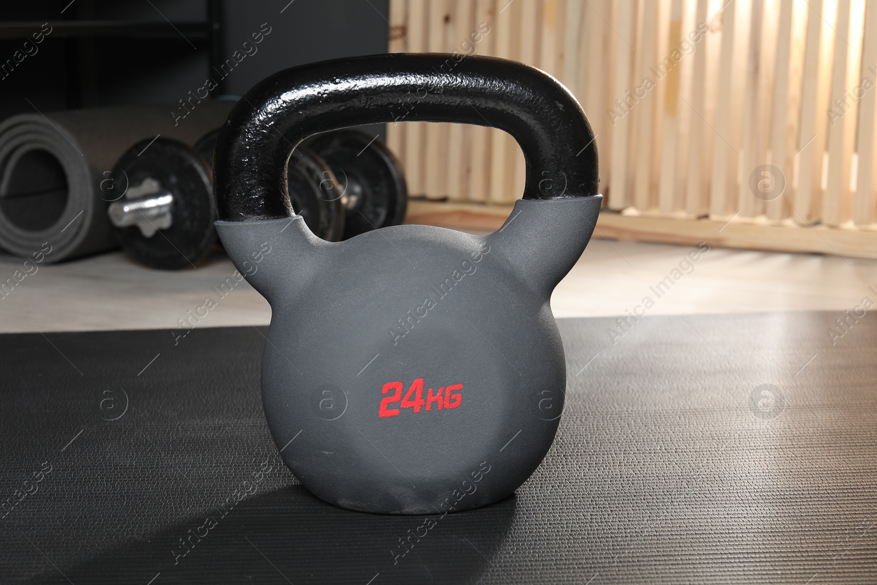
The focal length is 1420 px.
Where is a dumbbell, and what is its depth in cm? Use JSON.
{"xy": [189, 210], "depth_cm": 167.9}
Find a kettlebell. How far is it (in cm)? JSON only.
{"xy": [410, 299], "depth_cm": 81.9}
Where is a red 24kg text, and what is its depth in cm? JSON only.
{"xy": [417, 397], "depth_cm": 81.8}
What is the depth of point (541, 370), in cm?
84.1
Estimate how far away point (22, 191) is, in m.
1.77
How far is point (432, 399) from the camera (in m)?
0.82
